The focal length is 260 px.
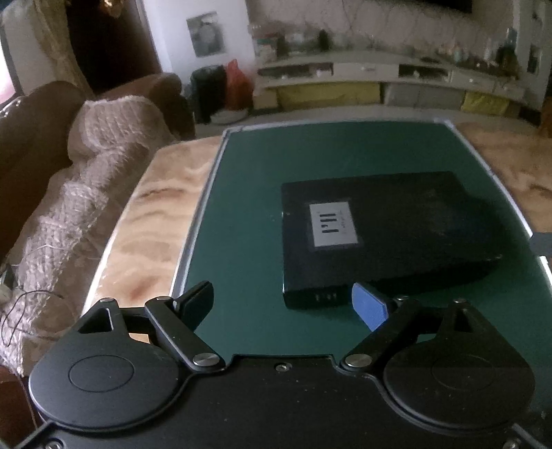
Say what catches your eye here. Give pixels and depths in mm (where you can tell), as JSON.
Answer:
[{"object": "sofa", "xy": [41, 145]}, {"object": "mat", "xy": [241, 214], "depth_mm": 380}]

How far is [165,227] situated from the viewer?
0.403 meters

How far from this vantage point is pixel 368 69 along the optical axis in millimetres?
1396

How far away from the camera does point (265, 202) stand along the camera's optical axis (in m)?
0.389

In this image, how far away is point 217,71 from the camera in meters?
1.512

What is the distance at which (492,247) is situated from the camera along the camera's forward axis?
0.751ft

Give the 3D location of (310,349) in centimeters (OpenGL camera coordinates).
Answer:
(2.9, -12.9, -24.1)

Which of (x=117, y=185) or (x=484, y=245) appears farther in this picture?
(x=117, y=185)

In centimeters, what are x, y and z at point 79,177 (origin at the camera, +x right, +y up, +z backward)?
(-77.4, 17.3, -75.6)

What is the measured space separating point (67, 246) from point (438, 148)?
947 mm

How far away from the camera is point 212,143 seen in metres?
0.566

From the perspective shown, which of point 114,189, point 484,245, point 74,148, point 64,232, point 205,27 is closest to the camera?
point 484,245

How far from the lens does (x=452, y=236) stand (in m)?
0.250

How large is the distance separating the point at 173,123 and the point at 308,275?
3.718 ft

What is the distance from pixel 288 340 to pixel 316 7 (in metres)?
1.944

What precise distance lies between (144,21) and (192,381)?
225.2 centimetres

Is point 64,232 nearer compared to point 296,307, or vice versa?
point 296,307

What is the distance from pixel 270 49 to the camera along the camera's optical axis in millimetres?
1383
